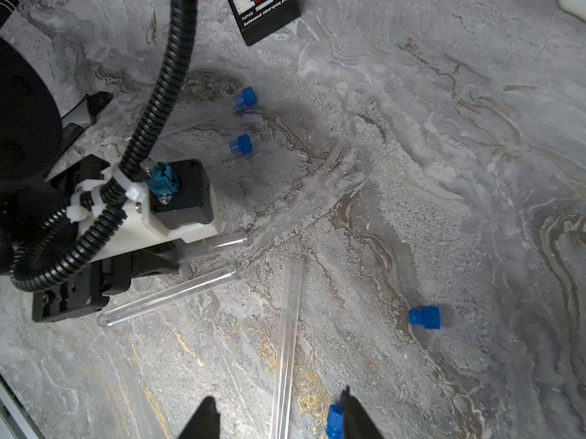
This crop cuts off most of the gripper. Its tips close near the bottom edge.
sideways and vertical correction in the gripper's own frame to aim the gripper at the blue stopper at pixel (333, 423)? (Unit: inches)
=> right by 1.4 inches and down by 4.4 inches
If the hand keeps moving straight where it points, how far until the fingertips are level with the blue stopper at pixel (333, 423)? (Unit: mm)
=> 75 millimetres
